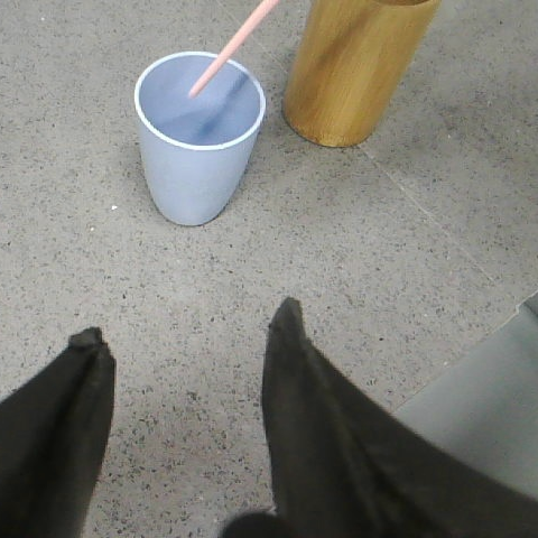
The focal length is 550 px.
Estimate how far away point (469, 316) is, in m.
0.390
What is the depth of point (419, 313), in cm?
38.7
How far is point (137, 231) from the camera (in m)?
0.402
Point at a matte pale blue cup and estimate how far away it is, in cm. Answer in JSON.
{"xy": [193, 168], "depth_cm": 32.6}
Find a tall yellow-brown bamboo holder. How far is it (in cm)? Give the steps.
Location: (358, 45)
Opposite edges: (304, 34), (398, 82)
Apparent span = sqrt((398 - 304)^2 + (82 - 34)^2) = 106 px
True span ≈ 7.8 cm
Distance = focal length * true span / apparent span = 550 * 7.8 / 106 = 40.5 cm
